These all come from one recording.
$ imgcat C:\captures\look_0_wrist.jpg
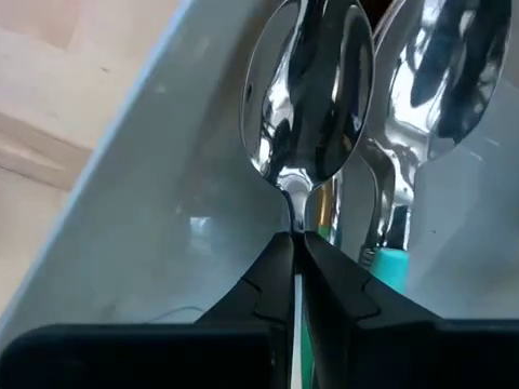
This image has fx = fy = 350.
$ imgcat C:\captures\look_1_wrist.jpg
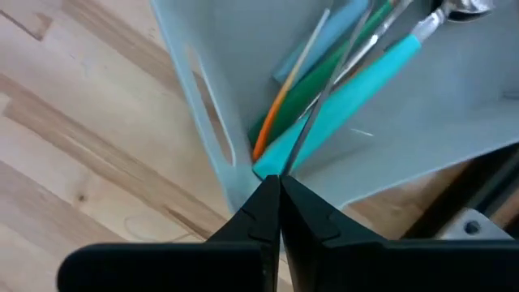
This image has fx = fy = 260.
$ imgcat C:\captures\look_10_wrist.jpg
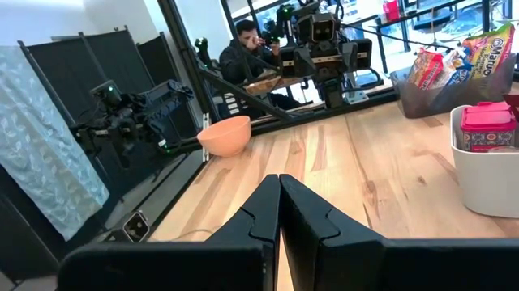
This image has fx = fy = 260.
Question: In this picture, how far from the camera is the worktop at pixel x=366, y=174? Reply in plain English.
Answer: Roughly 42.4 centimetres.

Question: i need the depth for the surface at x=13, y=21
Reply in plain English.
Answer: Maybe 288.4 centimetres.

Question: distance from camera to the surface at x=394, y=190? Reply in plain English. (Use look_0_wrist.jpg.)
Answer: Roughly 11.8 centimetres.

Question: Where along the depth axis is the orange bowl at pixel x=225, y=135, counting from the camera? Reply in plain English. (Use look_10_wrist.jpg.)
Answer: The camera is 62.4 centimetres from the orange bowl at pixel x=225, y=135.

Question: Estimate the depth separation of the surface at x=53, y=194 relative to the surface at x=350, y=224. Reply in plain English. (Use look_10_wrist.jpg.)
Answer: Approximately 198.7 centimetres.

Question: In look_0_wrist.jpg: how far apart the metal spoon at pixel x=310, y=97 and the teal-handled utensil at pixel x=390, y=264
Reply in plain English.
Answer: Approximately 6.1 centimetres.

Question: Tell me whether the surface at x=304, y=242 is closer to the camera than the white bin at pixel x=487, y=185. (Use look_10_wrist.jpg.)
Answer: yep

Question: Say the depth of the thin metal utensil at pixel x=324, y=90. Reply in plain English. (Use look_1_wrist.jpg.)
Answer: About 14.7 centimetres.

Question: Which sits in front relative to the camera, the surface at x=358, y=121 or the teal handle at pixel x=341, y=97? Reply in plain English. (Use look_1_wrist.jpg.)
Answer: The teal handle at pixel x=341, y=97 is closer.

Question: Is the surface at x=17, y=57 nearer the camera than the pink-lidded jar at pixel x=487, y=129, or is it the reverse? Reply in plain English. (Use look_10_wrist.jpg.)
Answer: It's the pink-lidded jar at pixel x=487, y=129.

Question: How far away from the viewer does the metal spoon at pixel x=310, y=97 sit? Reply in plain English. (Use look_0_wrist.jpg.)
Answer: 10.2 centimetres from the camera.

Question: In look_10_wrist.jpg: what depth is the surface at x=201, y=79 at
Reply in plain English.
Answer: Maybe 76.0 centimetres.

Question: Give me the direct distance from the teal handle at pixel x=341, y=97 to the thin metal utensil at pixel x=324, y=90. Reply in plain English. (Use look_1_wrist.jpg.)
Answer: It's about 1.1 centimetres.

